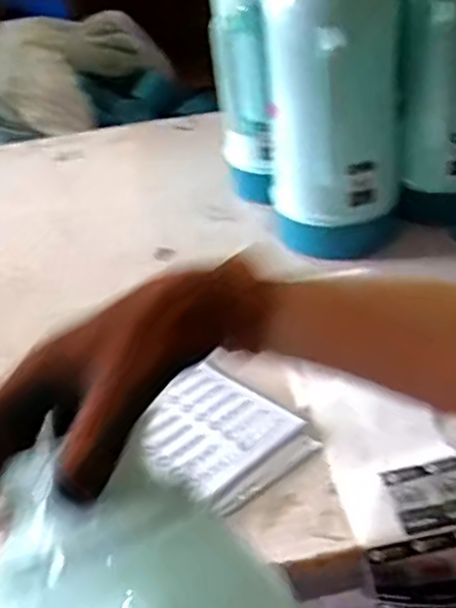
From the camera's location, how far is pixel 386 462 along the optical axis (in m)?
0.588

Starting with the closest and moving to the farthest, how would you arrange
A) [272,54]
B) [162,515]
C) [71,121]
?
[162,515], [272,54], [71,121]

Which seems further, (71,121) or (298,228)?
(71,121)

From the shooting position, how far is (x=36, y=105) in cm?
149.7

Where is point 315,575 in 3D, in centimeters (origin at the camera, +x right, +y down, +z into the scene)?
(6.5, 20.2, 53.1)

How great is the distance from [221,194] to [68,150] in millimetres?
358

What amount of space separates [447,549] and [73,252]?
0.634 metres

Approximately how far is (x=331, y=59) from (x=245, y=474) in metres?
0.441

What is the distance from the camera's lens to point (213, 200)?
3.556 ft

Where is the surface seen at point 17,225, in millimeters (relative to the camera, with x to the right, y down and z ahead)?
(-331, -123, 1075)

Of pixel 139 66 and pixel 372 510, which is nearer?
pixel 372 510

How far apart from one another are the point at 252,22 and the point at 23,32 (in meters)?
0.940

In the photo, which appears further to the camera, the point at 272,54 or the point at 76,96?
the point at 76,96

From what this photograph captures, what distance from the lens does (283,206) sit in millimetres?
930

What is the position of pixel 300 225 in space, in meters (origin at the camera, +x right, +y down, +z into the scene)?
(0.095, -0.102, 0.905)

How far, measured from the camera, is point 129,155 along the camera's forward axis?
124.7cm

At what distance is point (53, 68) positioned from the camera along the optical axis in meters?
1.471

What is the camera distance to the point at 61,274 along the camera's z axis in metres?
0.936

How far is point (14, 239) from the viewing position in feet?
3.407

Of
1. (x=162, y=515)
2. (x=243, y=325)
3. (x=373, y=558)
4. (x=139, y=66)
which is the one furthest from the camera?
(x=139, y=66)

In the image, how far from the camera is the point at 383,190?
856 millimetres

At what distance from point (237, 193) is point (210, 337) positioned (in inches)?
29.53

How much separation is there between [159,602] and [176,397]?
0.398 metres
